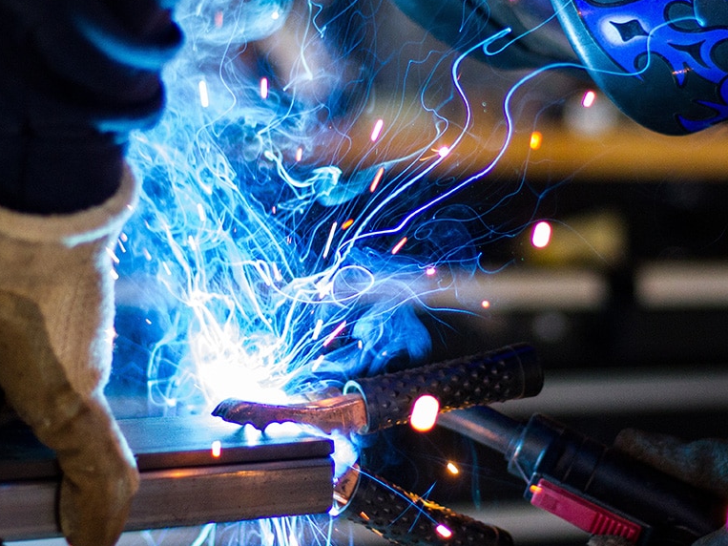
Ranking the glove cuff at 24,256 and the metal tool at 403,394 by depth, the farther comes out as the metal tool.
